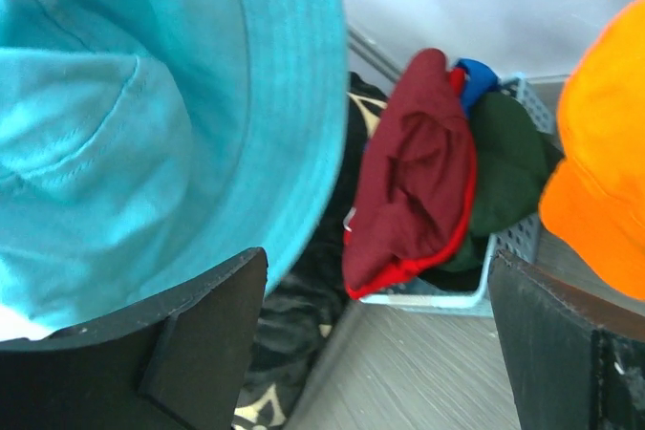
Should the blue cap at pixel (475, 75) be moved right in order to line up with the stationary gripper? Answer yes or no. Answer: No
Is the dark green cap at pixel (504, 162) on the left-hand side of the gripper? Answer yes or no. Answer: No
Quick check: is the hand left or right of the red bucket hat at pixel (413, 172) in the frame? Answer: Left
The blue cap at pixel (475, 75) doesn't move. Which direction in the frame, up or down, does the dark green cap at pixel (504, 162) have to travel to reach it? Answer: Up
